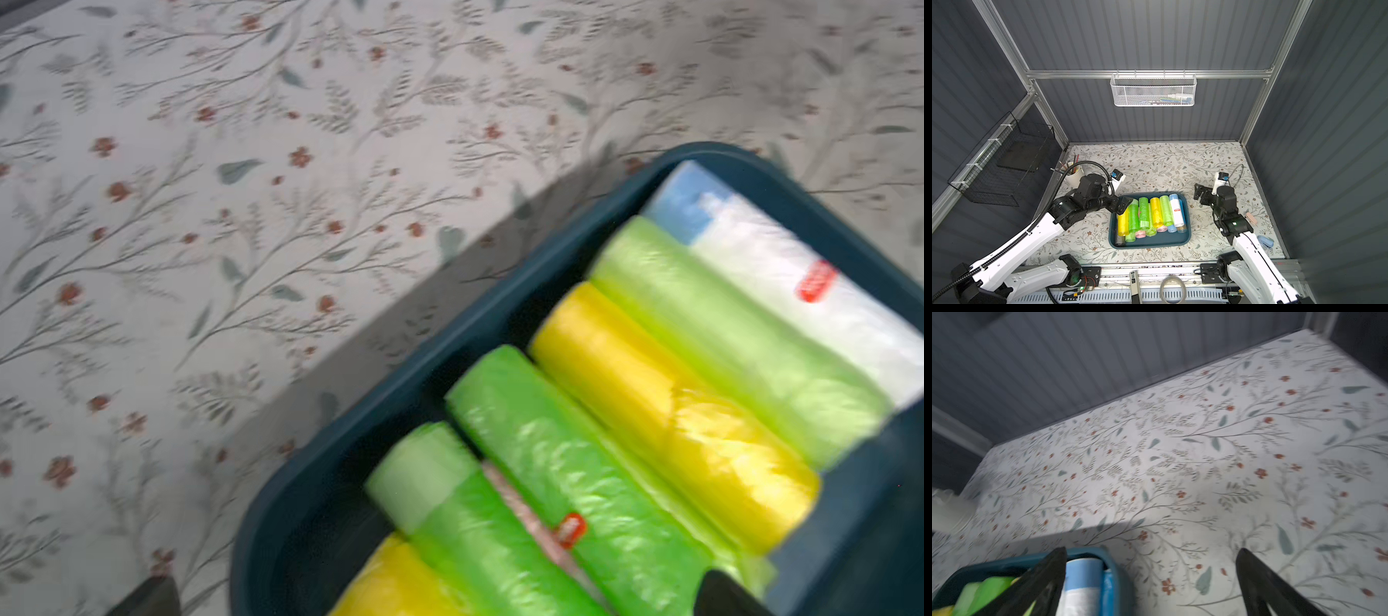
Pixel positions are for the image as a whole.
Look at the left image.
If I wanted my jaws lined up with the green roll at 534,604, how far would I slide sideways (centimeters)?
4.0 centimetres to the right
distance from camera to the green roll at 534,604 (centimeters)?
20.2 centimetres
How far do you have to raise or lower the gripper, in its own frame, to point straight at the green roll at 534,604 (centimeters)?
10.1 centimetres down
